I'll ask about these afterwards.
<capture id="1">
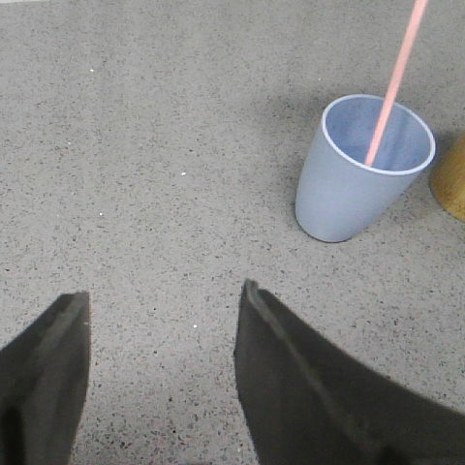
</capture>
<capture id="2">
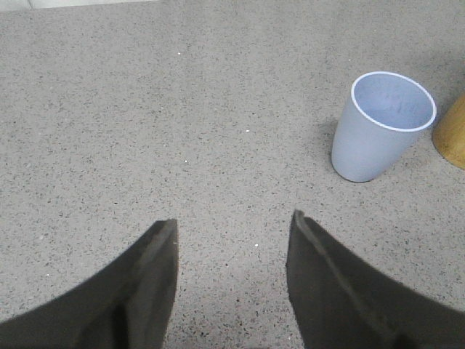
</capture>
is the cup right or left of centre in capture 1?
Right.
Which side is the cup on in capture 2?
Right.
